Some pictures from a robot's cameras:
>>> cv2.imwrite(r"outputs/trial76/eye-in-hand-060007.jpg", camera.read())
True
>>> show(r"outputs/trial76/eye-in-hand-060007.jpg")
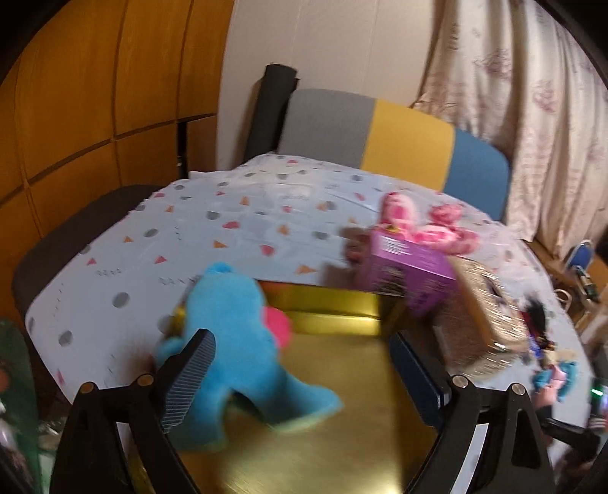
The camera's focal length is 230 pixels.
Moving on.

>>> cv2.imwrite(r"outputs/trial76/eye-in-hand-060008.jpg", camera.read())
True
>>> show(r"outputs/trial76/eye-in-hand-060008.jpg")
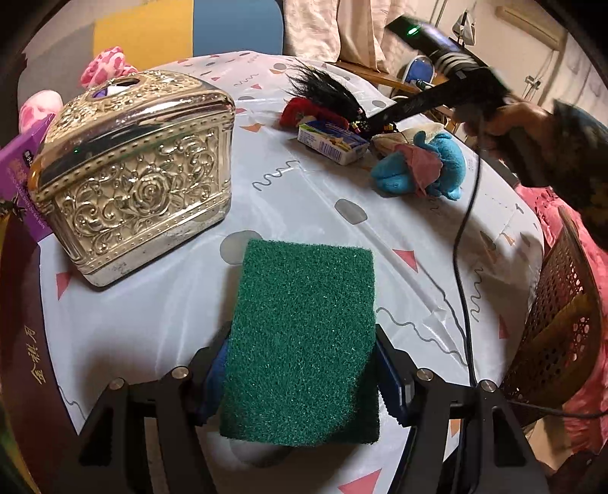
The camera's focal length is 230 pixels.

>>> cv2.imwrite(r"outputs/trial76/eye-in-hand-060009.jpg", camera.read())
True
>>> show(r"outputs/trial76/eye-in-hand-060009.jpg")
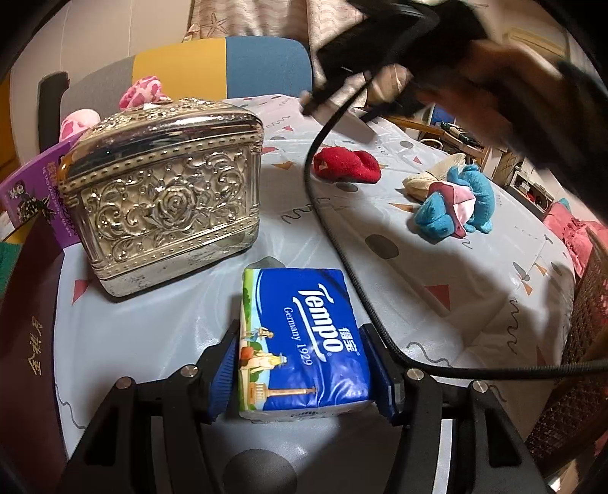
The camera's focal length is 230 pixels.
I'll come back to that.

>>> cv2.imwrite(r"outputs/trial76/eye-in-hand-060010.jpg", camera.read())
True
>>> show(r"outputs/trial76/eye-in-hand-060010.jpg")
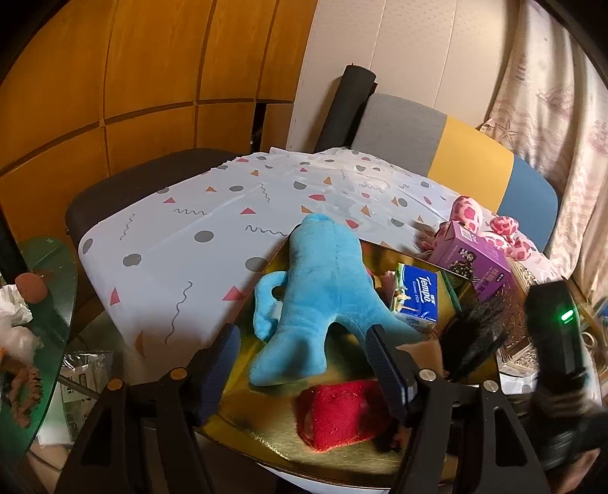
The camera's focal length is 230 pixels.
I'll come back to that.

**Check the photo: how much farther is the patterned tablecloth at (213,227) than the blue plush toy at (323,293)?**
about 159 mm

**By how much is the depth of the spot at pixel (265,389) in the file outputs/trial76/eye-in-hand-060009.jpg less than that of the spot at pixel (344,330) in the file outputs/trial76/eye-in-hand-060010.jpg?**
173 mm

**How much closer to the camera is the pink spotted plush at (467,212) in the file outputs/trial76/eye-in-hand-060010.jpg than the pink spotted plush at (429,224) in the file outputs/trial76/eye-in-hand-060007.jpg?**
55 mm

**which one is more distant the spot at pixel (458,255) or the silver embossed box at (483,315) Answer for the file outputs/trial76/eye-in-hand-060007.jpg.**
the spot at pixel (458,255)

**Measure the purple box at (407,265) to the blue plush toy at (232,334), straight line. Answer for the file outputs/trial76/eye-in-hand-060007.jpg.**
about 211 mm

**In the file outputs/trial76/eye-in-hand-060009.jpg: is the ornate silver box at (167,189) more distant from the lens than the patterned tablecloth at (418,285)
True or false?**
false

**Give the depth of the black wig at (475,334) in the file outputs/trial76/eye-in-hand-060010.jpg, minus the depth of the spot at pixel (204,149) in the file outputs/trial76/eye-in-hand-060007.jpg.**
-973 mm

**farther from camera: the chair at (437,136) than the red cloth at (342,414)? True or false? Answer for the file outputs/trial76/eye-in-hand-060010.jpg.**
true

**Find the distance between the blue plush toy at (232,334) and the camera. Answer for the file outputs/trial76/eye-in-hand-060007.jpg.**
about 191 mm

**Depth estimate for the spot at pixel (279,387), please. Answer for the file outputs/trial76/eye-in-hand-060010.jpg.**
about 192 mm

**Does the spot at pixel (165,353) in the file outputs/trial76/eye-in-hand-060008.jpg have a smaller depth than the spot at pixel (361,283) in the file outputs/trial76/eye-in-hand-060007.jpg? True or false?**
true

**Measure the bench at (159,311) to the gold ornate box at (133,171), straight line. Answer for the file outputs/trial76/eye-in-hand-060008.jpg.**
about 81 mm

